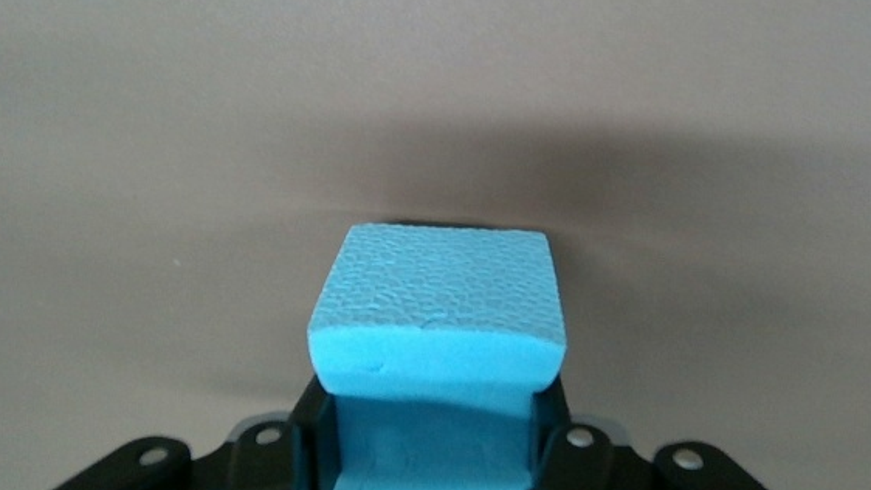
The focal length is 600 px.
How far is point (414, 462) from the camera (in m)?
0.139
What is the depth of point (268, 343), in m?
0.227
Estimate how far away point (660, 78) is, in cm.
19.8
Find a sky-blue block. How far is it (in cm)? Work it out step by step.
Pixel: (439, 327)
Endpoints: (321, 380), (550, 380)
Span in pixels = 550 - 321 = 229 px
Physical span ≈ 5.2 cm
Depth = focal length * physical span / span in pixels = 600 * 5.2 / 229 = 13.6 cm
